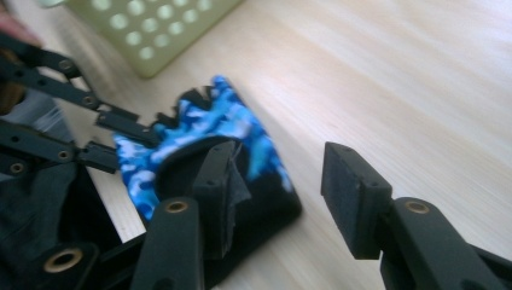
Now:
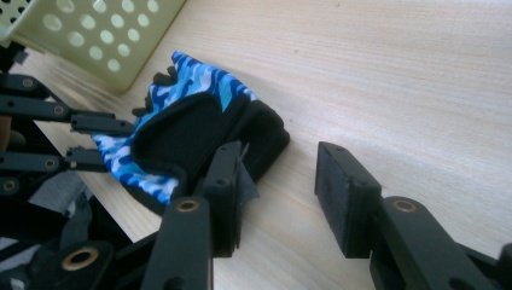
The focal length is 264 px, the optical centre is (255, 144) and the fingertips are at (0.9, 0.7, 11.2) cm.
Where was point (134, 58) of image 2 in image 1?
[168, 50]
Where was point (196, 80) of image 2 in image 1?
[231, 120]
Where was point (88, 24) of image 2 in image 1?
[135, 10]
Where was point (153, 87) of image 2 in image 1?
[186, 104]
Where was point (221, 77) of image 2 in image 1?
[256, 134]
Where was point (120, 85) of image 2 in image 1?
[145, 71]
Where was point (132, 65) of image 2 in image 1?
[163, 56]
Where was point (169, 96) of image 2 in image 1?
[200, 121]
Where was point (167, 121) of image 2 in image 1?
[192, 156]
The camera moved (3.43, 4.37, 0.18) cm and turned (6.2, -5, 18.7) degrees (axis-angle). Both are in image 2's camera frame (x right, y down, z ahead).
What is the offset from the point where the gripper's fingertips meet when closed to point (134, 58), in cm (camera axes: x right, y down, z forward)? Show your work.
Same point in image 1: (168, 50)
Lens distortion: small
With the camera's turn undone = (168, 50) rotated by (-6.2, 5, -18.7) degrees = (175, 110)
Disparity in y = 110 - 58 = 52 px
Pixels from centre = 110 - 144 = -34 px
Depth = (focal length · move down - pixels from centre · move ahead) / disparity = (264 · 4.37 - (-34) · 0.18) / 52 = (1153.68 - (-6.12)) / 52 = 1159.8 / 52 = 22.3 cm
Right of the camera ≈ -10.3 cm
Down from the camera ≈ -7.4 cm
From the fingertips = (right, down, depth) - fingertips = (-10.3, -7.4, 22.3) - (0.9, 0.7, 11.2) = (-11.2, -8.1, 11.1) cm
If I closed now, would that point be between the fingertips? no
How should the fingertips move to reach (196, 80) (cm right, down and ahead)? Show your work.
Same point in image 1: (231, 120)
Lens distortion: small
With the camera's turn undone = (231, 120) rotated by (-6.2, 5, -18.7) degrees = (252, 153)
Disparity in y = 153 - 80 = 73 px
Pixels from centre = 153 - 144 = 9 px
Depth = (focal length · move down - pixels from centre · move ahead) / disparity = (264 · 4.37 - 9 · 0.18) / 73 = (1153.68 - 1.62) / 73 = 1152.06 / 73 = 15.8 cm
Right of the camera = (x - centre x) · depth / focal length = (196 - 255) · 15.8 / 264 = -3.5 cm
Down from the camera = (y - centre y) · depth / focal length = (80 - 144) · 15.8 / 264 = -3.8 cm
From the fingertips = (right, down, depth) - fingertips = (-3.5, -3.8, 15.8) - (0.9, 0.7, 11.2) = (-4.4, -4.5, 4.6) cm
If I closed now, would that point be between the fingertips? no
